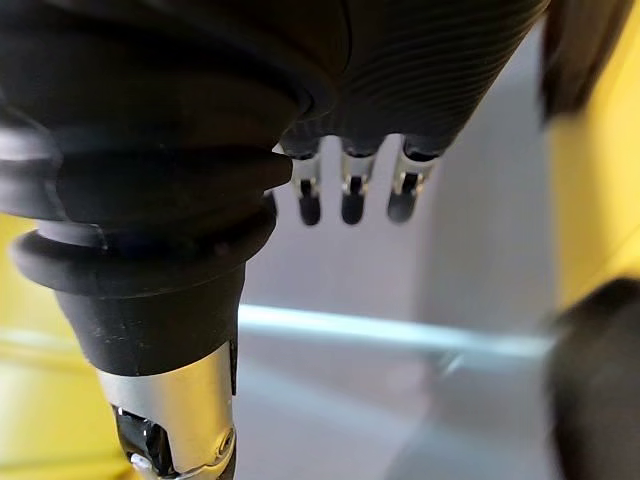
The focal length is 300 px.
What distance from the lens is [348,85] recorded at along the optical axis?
7.7 cm

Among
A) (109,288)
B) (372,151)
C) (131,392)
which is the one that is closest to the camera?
(109,288)

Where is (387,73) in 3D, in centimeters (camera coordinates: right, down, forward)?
(1.8, -4.3, 7.2)

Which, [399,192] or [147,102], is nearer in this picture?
[147,102]

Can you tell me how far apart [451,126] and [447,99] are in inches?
0.60

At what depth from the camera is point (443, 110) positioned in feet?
0.28

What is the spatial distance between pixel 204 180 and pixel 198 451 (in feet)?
0.28

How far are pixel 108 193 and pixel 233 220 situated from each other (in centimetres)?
2.4

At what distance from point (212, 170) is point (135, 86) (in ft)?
0.05

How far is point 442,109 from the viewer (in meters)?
0.09

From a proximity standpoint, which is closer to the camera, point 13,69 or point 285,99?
point 13,69

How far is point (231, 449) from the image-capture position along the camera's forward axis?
0.345 feet

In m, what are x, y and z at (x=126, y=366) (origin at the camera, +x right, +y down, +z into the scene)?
(-0.044, 0.026, 0.071)

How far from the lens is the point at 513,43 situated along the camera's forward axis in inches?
2.64

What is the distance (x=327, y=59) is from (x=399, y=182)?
0.12 m

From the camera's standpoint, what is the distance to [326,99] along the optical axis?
64 mm

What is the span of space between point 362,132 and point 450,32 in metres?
0.04

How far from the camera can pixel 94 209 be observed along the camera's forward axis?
0.05m

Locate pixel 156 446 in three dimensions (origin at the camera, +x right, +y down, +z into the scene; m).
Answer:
(-0.044, 0.053, 0.084)

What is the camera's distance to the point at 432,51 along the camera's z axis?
2.59 inches

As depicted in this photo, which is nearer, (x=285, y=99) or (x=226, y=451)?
(x=285, y=99)

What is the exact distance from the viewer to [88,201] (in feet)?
0.15

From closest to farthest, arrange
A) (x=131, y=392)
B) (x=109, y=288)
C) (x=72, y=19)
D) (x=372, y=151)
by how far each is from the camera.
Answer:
(x=72, y=19) → (x=109, y=288) → (x=131, y=392) → (x=372, y=151)
